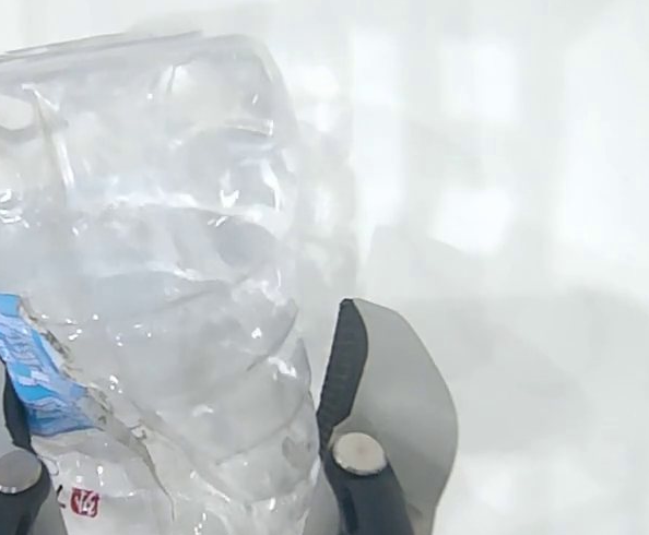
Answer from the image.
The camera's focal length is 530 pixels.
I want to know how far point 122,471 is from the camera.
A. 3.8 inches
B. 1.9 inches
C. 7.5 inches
A
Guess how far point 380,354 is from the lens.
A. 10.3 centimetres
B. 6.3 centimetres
A
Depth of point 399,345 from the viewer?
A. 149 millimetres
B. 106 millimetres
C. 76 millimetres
B
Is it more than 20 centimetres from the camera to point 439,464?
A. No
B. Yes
A
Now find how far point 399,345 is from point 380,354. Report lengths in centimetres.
0.5 centimetres
